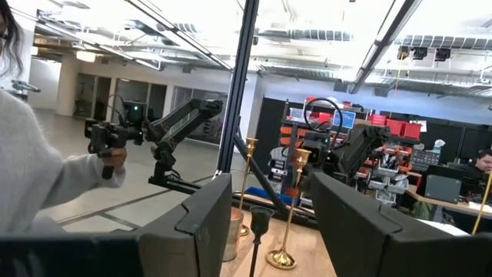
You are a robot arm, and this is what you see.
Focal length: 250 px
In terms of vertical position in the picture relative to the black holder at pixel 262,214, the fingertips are further up.
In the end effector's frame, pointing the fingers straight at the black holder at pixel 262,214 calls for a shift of 10 mm to the right and 151 mm down.
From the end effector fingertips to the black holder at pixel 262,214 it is 234 mm.
